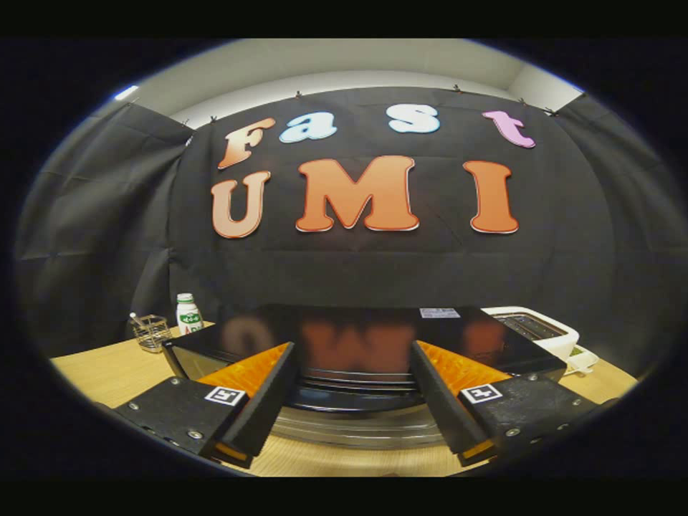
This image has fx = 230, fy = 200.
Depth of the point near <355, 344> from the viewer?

around 0.200 meters

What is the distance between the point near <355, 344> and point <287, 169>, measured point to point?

around 0.771 meters

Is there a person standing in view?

No, there is no person in view.

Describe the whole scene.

A two-fingered gripper with orange inner surfaces faces a glossy black box-shaped object on a light wooden table. A white bottle and a small wire holder sit to the left, and a white object with a dark top is to the right. Behind them, a black curtain carries large colorful letters spelling "Fast UMI".

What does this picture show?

It shows a fisheye view of a gripper in front of a shiny black box-like object on a wooden table, with a lettered black curtain behind it.

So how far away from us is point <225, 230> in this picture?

around 0.860 meters

